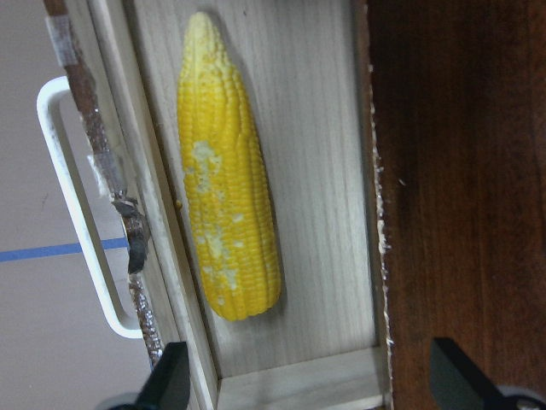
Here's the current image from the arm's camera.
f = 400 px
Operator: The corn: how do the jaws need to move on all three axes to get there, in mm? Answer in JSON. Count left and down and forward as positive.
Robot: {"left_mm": 42, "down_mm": -75, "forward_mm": 67}
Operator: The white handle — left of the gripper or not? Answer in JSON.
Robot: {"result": true}
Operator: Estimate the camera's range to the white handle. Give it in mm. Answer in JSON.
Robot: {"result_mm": 226}
